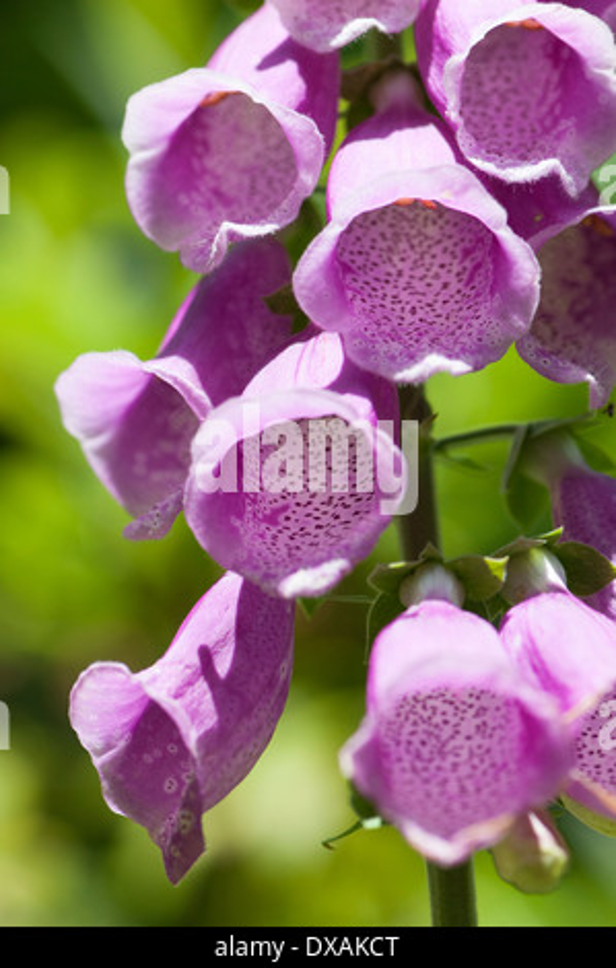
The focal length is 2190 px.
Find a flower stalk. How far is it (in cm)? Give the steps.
Position in the image: (413, 544)
Opposite edges: (413, 388), (454, 923)
Size in the image = √((454 - 413)² + (923 - 388)²) = 537 px
Physical size ≈ 7.5 cm
Distance = focal length · physical size / size in the image = 2190 · 7.5 / 537 = 30.6 cm
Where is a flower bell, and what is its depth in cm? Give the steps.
Position in the image: (413, 250)
Opposite edges: (380, 85), (454, 373)
Size in the image = √((454 - 380)² + (373 - 85)²) = 297 px
Physical size ≈ 3.9 cm
Distance = focal length · physical size / size in the image = 2190 · 3.9 / 297 = 28.8 cm
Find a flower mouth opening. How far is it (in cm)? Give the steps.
Position in the image: (415, 279)
Opposite edges: (375, 363), (450, 209)
Size in the image = √((450 - 375)² + (363 - 209)²) = 171 px
Physical size ≈ 2.2 cm
Distance = focal length · physical size / size in the image = 2190 · 2.2 / 171 = 28.2 cm
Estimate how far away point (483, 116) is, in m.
0.294
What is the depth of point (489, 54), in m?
0.300
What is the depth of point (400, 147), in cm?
29.1
